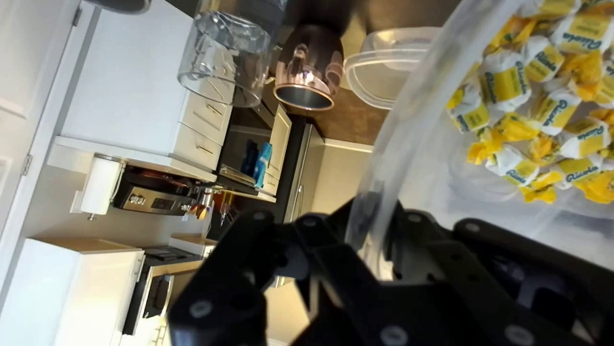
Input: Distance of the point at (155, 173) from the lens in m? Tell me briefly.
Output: Looks like 2.20 m.
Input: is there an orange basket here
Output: No.
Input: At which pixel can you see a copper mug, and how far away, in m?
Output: (310, 67), 0.44 m
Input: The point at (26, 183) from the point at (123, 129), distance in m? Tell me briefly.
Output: Just about 0.46 m.
